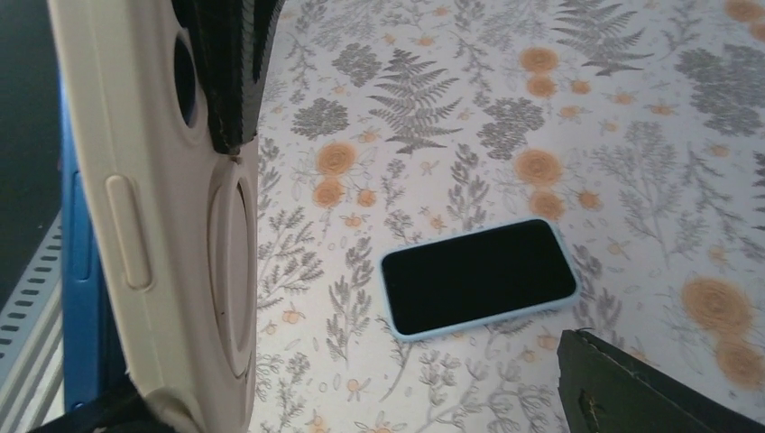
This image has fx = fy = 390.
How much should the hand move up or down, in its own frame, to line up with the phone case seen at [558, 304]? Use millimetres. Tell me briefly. Move 113 mm down.
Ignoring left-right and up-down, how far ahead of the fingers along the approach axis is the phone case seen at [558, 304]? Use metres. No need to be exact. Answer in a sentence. Ignoring sideways offset, the phone case seen at [558, 304] is ahead of the fingertips along the tool axis by 0.17 m.
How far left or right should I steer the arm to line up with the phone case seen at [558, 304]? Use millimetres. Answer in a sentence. The off-center distance of the phone case seen at [558, 304] from the gripper centerline is 127 mm to the right.
